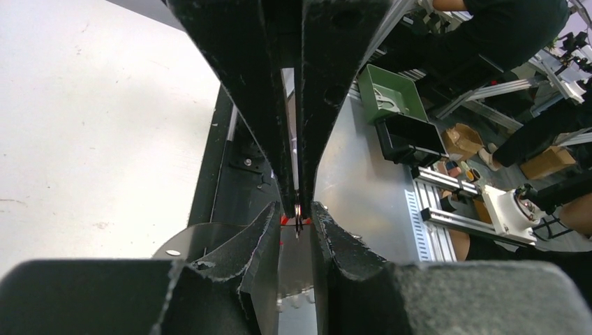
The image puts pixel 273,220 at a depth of 5 inches.
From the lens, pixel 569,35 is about 95 inches away.
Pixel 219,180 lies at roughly 22 inches from the camera.
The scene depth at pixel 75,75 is 21 inches.
